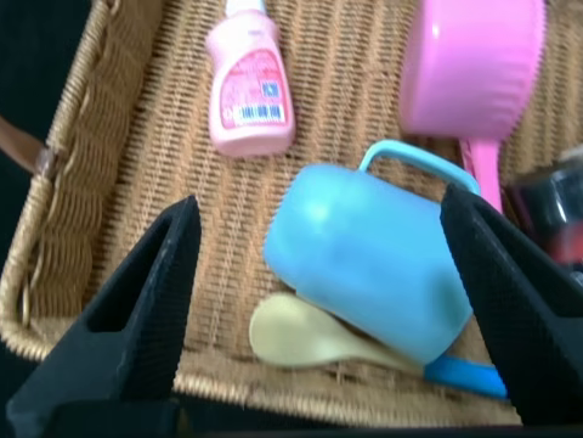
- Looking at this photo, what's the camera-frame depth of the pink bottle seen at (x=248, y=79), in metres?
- I'd say 0.246 metres.
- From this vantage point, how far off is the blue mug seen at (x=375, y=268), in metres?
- I'd estimate 0.186 metres.
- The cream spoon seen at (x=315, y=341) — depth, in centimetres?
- Its depth is about 22.6 centimetres.
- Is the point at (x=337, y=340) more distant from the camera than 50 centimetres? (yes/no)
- No.
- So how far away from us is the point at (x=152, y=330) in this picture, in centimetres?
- Estimated at 8.0 centimetres.
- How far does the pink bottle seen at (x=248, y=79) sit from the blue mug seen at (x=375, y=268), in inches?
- Looks like 5.6 inches.
